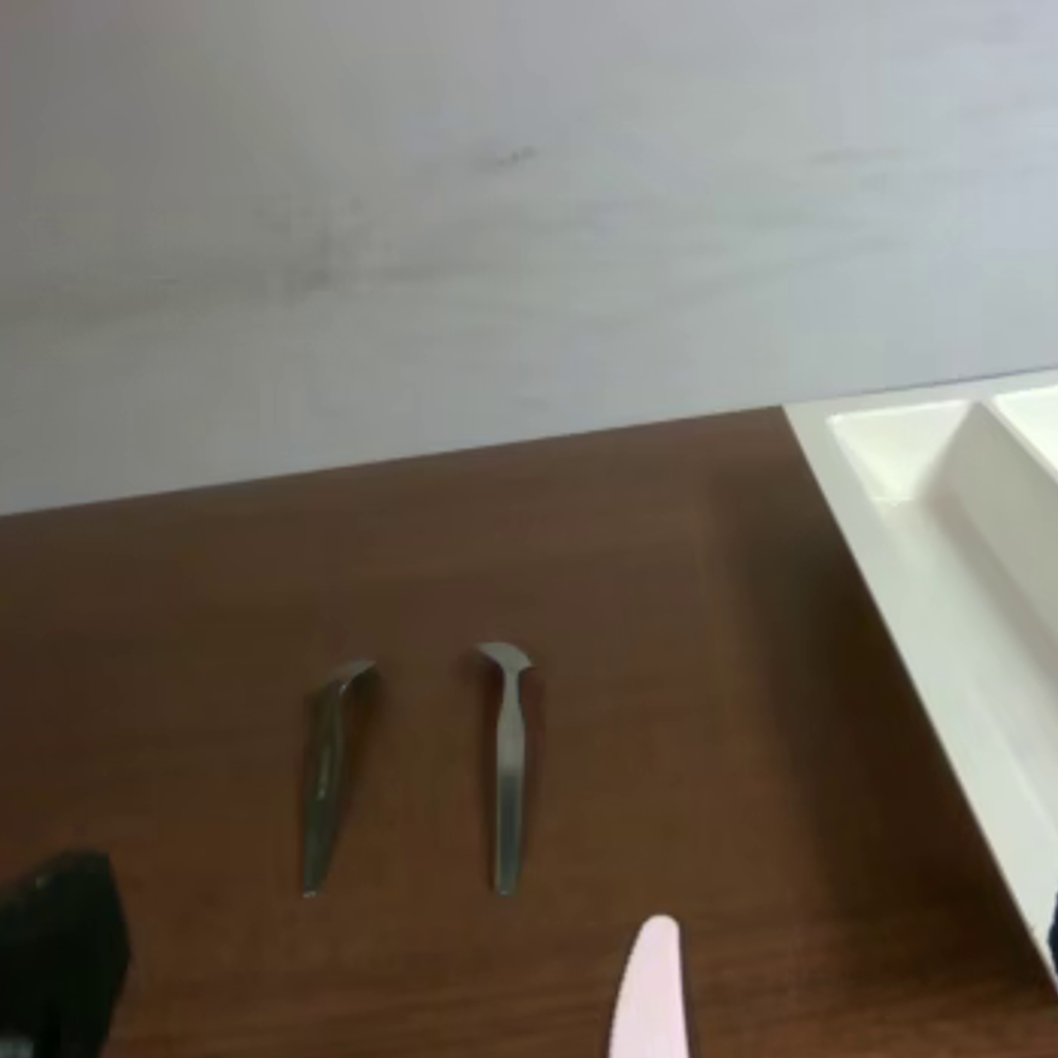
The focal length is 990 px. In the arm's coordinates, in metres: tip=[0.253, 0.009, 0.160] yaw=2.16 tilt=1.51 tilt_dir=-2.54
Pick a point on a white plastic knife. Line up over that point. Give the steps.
White plastic knife: at (650, 1026)
Spot straight below the gripper: below the image
Gap right in the image ≈ -0.009 m
Gap up in the image ≈ 0.102 m
Image right, in the arm's axes = (cos(yaw), sin(yaw)) = (cos(2.16), sin(2.16)) = (-0.556, 0.831)
Image up, in the arm's axes = (-sin(yaw), cos(yaw)) = (-0.831, -0.556)
Move = gap right × image right + gap up × image up = -0.009 × (-0.556, 0.831) + 0.102 × (-0.831, -0.556) = (-0.080, -0.064) m
Target = tip + move = (0.253, 0.009) + (-0.080, -0.064) = (0.173, -0.055) m
Distance to move = √((-0.080)² + (-0.064)²) = 0.102 m
Lined up before the move (within 0.02 m)? 0.102 ≥ 0.02, so no
